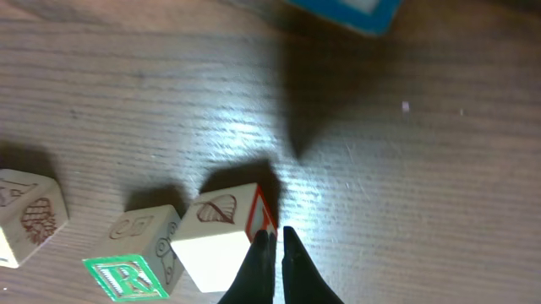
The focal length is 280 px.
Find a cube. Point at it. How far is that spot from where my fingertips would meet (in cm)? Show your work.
Where the fingertips would meet: at (267, 251), depth ≈ 9.5 cm
Cube: at (228, 214), depth ≈ 10.5 cm
Ahead = object depth - fingertip depth = 10.5 - 9.5 = 1.0 cm
Right of the fingertips ≈ -1.5 cm
Down from the fingertips ≈ -1.1 cm
Total distance = √(ahead² + right² + down²) = √(1.0² + (-1.5)² + (-1.1)²) = 2.1 cm
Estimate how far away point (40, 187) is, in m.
0.128
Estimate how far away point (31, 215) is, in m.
0.123
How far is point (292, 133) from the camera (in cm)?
10.6
